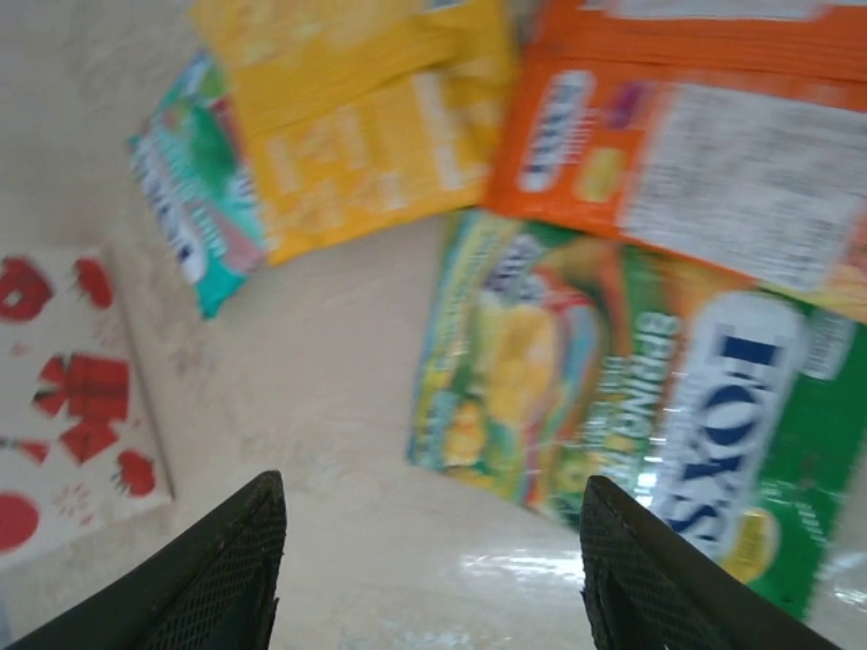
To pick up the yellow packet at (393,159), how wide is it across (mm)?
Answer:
54 mm
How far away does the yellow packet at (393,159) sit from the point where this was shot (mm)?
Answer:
223 mm
